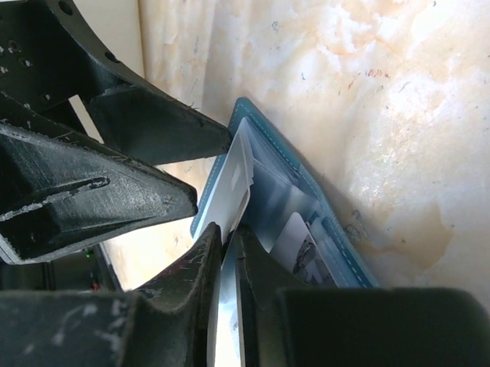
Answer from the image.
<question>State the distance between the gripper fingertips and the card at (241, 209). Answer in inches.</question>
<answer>approx 0.4 in</answer>
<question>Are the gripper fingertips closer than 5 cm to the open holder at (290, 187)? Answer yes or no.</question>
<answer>Yes</answer>
